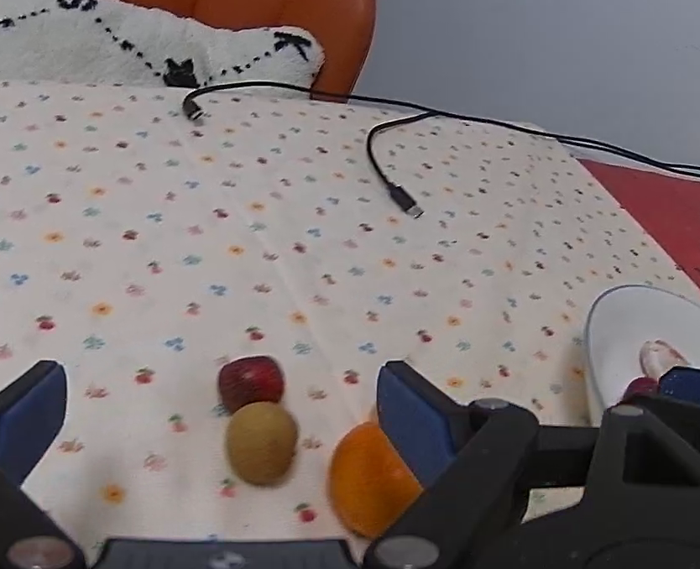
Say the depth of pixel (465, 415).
4.7 in.
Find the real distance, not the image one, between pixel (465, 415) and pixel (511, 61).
51.2 in.
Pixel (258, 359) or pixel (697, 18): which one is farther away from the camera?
Pixel (697, 18).
